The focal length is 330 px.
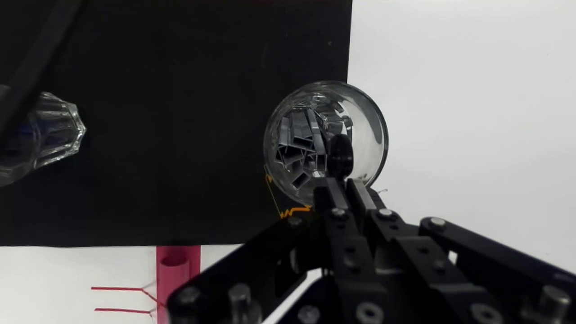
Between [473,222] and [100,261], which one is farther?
[473,222]

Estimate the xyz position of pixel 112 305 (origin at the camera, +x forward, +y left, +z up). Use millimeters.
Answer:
(353, 190, -154)

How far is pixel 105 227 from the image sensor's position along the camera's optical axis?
33.3 cm

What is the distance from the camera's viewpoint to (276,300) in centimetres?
11.0

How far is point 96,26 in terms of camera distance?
0.971 feet

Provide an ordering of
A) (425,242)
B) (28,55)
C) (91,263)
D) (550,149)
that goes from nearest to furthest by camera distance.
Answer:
(425,242) → (28,55) → (91,263) → (550,149)

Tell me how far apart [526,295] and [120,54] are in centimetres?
33.5

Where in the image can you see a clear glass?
(369, 131)

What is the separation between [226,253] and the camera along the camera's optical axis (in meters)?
0.354

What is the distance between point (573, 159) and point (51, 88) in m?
0.550

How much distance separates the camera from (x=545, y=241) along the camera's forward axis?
1.279ft

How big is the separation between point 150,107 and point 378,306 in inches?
11.68

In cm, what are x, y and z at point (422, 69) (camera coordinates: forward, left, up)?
(33.5, -13.7, 9.6)

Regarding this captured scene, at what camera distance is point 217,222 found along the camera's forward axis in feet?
1.125

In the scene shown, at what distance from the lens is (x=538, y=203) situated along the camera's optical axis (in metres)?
0.379

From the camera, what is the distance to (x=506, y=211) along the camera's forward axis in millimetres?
377

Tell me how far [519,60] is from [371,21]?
16.4cm

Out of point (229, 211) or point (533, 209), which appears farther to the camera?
point (533, 209)
